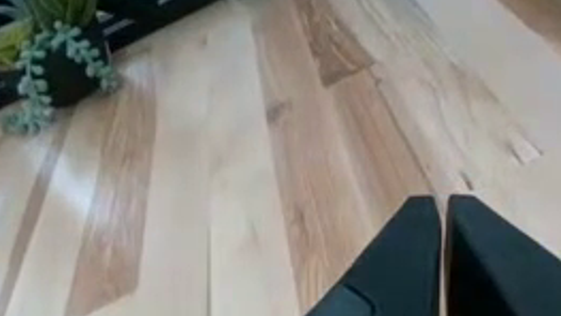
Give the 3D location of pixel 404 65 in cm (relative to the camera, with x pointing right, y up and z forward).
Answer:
(8.1, 6.0, 43.9)

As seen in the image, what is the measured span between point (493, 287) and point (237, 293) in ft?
0.931

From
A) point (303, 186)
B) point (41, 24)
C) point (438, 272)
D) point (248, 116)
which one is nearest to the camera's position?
point (438, 272)

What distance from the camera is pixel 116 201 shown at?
1.577ft

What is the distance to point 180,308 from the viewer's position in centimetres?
36.1

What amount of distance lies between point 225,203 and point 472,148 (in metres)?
0.150

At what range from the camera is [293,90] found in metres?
0.483

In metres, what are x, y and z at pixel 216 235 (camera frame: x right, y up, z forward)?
(-0.033, -0.042, 0.393)

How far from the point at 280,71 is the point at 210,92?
0.212 feet

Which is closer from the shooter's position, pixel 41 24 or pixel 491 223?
pixel 491 223

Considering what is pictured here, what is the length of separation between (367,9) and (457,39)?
0.382 feet

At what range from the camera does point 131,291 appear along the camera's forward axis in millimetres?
394

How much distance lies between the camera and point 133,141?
1.788 feet

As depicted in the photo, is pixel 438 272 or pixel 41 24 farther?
pixel 41 24

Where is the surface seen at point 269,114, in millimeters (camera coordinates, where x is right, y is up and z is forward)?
(-5, 30, 474)

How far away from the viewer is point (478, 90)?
376 millimetres

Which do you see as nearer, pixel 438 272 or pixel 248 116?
pixel 438 272

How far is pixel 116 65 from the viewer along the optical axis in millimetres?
706

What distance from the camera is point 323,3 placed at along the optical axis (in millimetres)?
583

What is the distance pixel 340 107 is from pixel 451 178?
121mm

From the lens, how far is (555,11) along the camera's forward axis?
0.400m

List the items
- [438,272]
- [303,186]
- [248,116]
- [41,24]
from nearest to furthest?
[438,272], [303,186], [248,116], [41,24]

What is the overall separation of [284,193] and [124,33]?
41.1 centimetres
